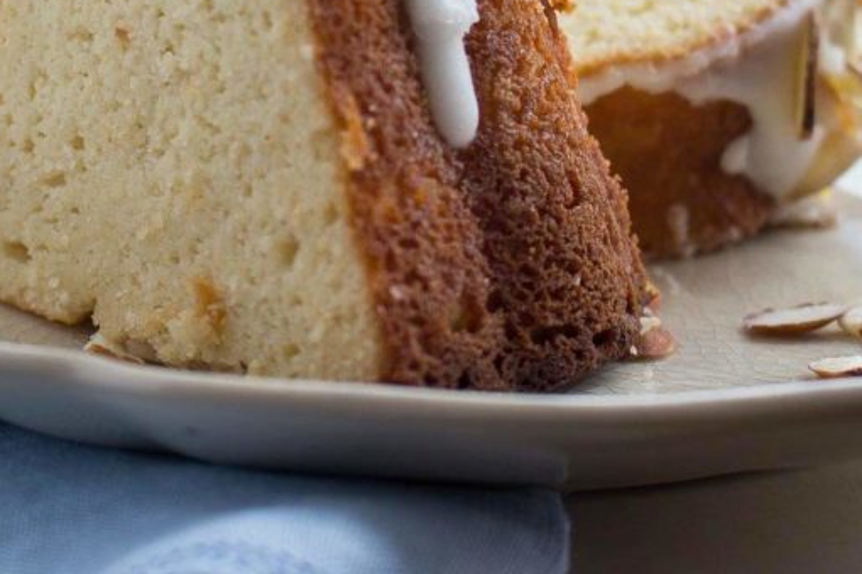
- Guess the length of the sliced almond near x=807, y=78.
- Looks like 0.7 inches.
- Estimate depth: the sliced almond near x=807, y=78.
- 19.5 inches or so.
